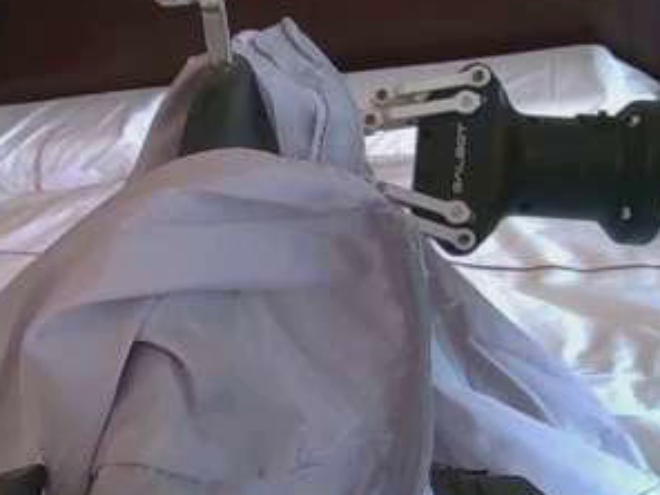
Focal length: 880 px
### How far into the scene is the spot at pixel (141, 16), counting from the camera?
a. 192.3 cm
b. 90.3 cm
a

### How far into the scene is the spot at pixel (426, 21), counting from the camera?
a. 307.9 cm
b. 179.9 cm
b

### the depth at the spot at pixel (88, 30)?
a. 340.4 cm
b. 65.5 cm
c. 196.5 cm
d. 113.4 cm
c

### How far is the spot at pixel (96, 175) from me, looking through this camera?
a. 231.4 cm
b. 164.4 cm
b

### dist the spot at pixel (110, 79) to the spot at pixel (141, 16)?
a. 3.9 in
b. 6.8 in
b

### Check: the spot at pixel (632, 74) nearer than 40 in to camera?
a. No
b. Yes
a

